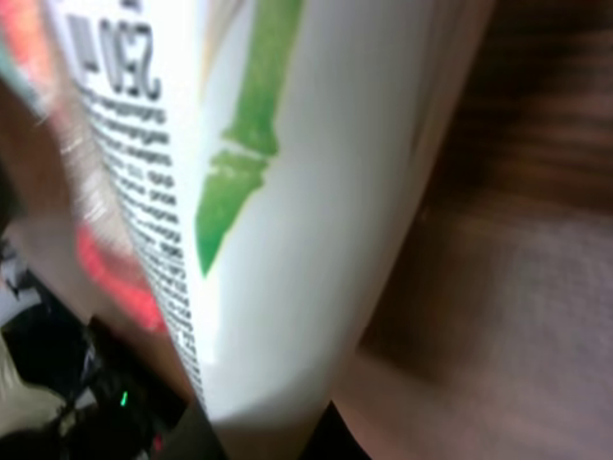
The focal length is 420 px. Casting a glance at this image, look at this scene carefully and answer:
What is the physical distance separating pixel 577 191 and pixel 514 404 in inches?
2.68

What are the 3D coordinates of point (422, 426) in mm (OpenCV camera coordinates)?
(42, 72, 156)

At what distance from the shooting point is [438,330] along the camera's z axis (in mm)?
129

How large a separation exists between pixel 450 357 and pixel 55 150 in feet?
0.982

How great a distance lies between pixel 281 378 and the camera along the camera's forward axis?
6.5 centimetres

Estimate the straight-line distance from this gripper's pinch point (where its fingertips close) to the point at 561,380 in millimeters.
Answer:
75

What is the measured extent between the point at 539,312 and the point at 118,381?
1.266 feet

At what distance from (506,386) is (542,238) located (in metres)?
0.050

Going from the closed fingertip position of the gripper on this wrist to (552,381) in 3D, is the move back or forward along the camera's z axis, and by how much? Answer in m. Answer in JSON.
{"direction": "forward", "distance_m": 0.017}

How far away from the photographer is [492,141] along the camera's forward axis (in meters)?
0.094

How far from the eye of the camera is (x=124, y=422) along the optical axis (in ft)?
1.216

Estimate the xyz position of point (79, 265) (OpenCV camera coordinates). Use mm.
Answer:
(-232, 36, 403)

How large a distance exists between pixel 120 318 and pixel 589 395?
14.83 inches

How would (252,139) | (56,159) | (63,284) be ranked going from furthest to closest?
(63,284) → (56,159) → (252,139)

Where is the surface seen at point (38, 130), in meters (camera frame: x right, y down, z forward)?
(-0.205, -0.076, 0.298)

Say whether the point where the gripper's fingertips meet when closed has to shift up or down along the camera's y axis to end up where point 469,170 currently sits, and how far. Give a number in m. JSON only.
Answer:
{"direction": "up", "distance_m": 0.048}

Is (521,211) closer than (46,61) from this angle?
Yes

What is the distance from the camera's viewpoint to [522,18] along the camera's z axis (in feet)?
0.262

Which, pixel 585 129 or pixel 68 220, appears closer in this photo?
pixel 585 129

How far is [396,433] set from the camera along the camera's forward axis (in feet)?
0.552

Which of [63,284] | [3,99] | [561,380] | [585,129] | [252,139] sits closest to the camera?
[252,139]

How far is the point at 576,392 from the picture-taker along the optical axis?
0.358 ft

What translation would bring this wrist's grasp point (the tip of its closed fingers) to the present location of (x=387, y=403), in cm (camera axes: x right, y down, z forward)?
(4.0, 3.2, 6.9)

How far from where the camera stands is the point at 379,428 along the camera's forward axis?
175 mm

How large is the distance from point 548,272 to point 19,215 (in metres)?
0.590

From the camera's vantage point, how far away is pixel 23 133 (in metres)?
0.328
